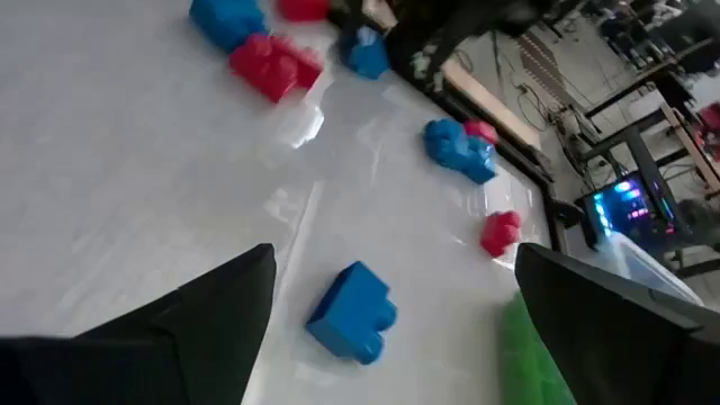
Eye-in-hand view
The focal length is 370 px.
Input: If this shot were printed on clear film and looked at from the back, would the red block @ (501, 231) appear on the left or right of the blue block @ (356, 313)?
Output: left
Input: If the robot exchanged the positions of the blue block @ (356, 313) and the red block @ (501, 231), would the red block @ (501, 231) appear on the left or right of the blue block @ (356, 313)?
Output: left
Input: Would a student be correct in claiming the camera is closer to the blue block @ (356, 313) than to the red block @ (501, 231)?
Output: yes
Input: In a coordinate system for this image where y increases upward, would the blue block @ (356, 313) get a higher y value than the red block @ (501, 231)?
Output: no
